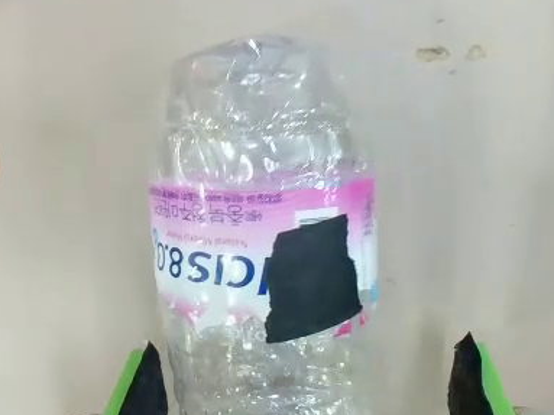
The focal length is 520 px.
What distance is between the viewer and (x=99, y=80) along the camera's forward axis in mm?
154

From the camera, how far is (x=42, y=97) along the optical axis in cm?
15.5

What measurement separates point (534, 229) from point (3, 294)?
18.5 centimetres

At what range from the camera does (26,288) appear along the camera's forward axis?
169 mm

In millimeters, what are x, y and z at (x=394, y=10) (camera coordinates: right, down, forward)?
(35, -59, 148)

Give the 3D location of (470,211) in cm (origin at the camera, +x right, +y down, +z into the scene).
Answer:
(6.1, 0.1, 15.9)

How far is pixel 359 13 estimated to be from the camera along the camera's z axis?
14.8 cm

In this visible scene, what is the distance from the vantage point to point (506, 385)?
0.171 metres

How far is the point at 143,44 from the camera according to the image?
152 mm

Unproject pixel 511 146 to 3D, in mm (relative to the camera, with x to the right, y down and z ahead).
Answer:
(74, -20, 154)

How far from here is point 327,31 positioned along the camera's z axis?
0.149m

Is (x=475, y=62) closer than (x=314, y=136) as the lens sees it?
No

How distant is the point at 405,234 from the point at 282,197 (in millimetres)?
66

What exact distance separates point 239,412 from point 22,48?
0.130 m

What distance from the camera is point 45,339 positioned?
0.172 m

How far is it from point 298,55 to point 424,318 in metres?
0.099

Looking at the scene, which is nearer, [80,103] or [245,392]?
[245,392]

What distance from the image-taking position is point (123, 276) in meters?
0.167

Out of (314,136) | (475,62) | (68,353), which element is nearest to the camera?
(314,136)

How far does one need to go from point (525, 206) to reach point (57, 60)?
0.157 meters

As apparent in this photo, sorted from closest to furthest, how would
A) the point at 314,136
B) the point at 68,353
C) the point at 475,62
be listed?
the point at 314,136 < the point at 475,62 < the point at 68,353

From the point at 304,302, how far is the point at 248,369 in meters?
0.021

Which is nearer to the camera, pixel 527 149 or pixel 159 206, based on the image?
pixel 159 206
